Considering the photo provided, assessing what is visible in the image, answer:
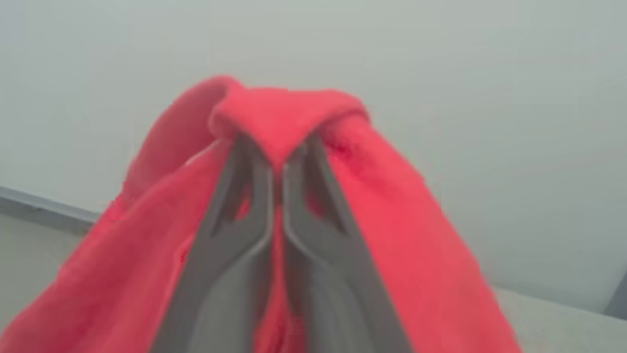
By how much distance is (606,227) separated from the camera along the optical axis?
0.646m

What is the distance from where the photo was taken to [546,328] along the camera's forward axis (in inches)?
15.56

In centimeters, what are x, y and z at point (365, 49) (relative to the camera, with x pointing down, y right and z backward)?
(-12.8, 5.2, -59.1)

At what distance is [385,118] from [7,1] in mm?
465

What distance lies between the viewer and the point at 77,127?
75.1 cm

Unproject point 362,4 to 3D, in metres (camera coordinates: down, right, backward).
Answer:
(-0.168, 0.048, -0.563)

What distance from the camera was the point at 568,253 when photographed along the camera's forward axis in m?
0.679

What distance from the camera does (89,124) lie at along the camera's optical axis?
2.442 ft

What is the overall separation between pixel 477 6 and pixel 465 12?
0.040 ft

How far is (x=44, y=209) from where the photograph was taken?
86.9 cm

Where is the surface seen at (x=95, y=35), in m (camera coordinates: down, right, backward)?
(-0.163, -0.255, -0.660)

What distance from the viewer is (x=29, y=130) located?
2.552 ft

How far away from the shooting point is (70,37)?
2.199 feet

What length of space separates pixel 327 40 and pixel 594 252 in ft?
1.229

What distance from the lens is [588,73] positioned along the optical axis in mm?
552

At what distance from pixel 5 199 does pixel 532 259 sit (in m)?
0.785

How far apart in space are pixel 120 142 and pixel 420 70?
394mm
